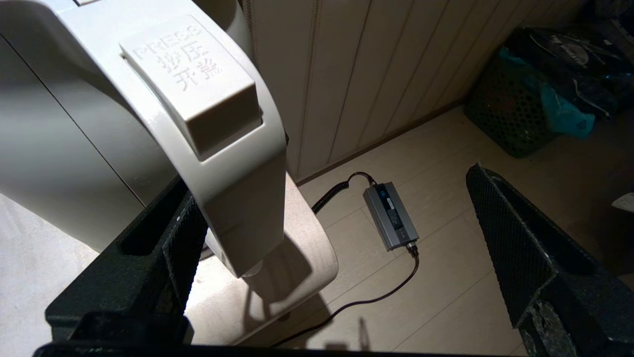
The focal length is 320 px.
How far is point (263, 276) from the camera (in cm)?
25.6
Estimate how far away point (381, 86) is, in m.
0.897
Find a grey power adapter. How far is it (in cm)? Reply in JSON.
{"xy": [386, 207], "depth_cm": 107.8}
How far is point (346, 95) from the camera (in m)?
0.846
